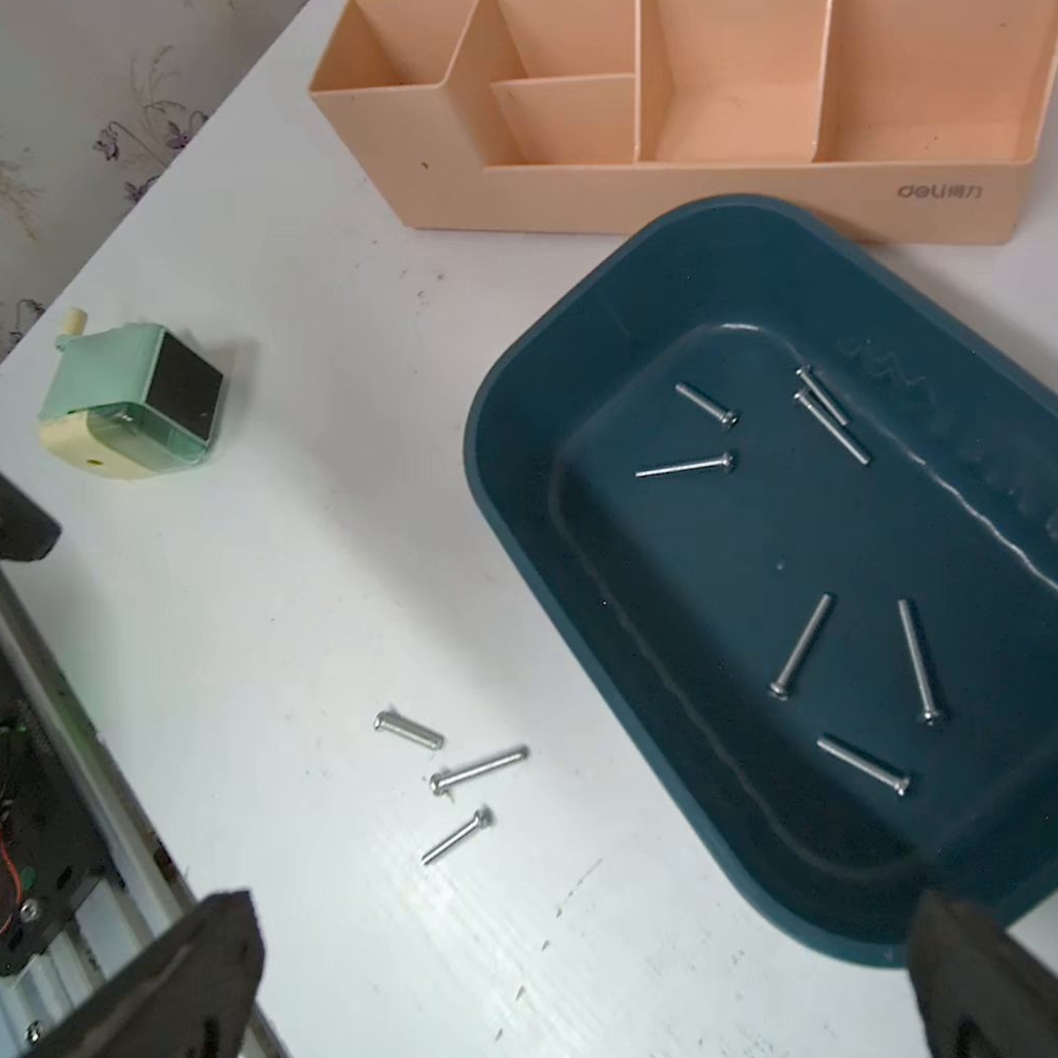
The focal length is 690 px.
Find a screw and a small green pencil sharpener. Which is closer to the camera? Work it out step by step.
Screw: at (780, 687), depth ≈ 26.9 cm
Small green pencil sharpener: at (136, 396), depth ≈ 37.4 cm
Depths: 26.9 < 37.4
Closer: screw
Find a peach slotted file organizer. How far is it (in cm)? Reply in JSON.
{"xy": [828, 66], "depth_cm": 28.2}
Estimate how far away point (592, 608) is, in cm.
29.8
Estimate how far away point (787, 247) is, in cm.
27.8
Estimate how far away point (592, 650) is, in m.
0.245
